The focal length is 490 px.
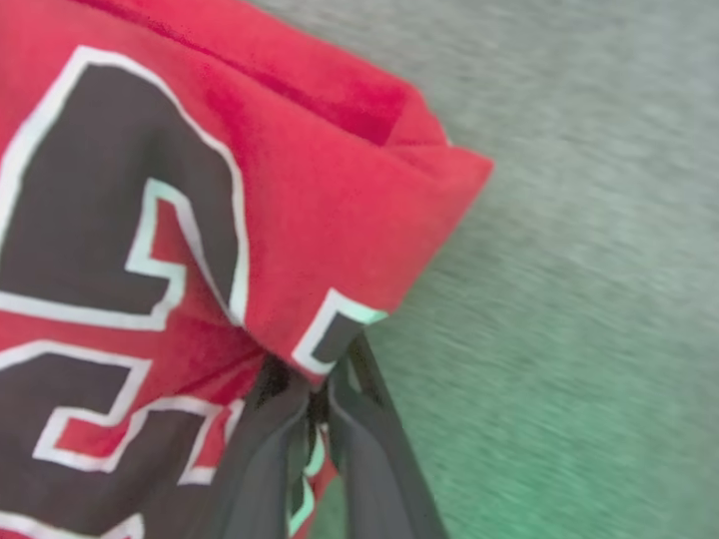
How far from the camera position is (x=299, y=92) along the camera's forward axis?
0.09m

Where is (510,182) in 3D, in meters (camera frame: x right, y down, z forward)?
(0.029, -0.017, 0.098)

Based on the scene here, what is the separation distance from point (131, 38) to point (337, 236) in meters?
0.05

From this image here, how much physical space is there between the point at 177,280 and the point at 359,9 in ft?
0.21

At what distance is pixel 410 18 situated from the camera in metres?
0.10

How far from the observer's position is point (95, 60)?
8.5 cm

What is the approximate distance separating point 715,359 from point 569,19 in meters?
0.07

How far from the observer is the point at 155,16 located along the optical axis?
0.09 metres

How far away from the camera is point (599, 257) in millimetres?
99

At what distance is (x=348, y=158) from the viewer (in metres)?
0.08

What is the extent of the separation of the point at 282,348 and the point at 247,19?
0.06m

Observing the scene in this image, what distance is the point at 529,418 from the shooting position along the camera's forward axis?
0.10 metres

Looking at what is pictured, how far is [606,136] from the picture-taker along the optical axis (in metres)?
0.10

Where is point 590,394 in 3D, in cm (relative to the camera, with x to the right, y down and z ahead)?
(4.4, 2.4, 10.1)

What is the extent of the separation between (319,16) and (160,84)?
3.5 cm

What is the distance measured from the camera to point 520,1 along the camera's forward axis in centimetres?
9.6

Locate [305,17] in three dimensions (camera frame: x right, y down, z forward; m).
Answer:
(-0.011, -0.050, 0.095)

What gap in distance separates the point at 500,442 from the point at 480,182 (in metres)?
0.05
